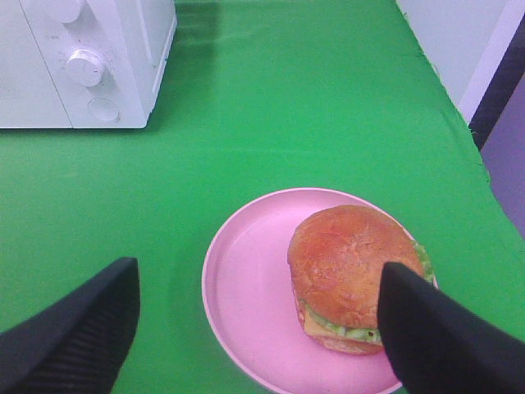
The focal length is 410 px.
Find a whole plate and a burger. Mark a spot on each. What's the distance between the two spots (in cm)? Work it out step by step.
Whole plate: pixel (247, 287), depth: about 37.9 cm
Burger: pixel (353, 266), depth: about 29.4 cm
Gap in the image plane: about 8.7 cm
Depth gap = 37.9 - 29.4 = 8.5 cm
Distance = sqrt(gap in the image plane^2 + depth gap^2) = sqrt(8.7^2 + 8.5^2) = 12.2 cm
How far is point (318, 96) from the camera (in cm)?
59.1
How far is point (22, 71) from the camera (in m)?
0.462
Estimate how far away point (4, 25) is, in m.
0.424
